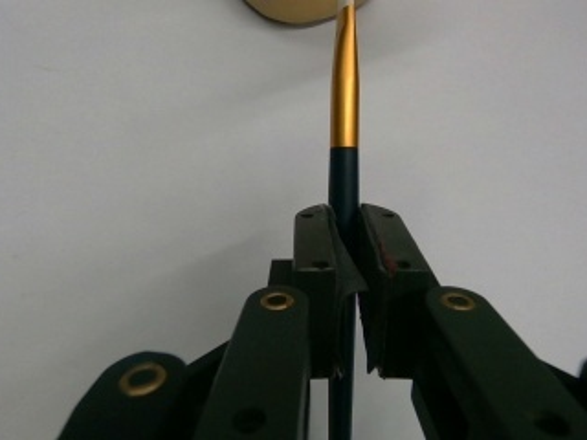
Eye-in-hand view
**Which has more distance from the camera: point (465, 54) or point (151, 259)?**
point (465, 54)

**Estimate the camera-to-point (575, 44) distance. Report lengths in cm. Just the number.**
22.9

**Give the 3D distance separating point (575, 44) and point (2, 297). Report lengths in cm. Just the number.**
30.5

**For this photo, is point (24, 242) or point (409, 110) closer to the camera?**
point (24, 242)

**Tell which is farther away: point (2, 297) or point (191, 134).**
point (191, 134)

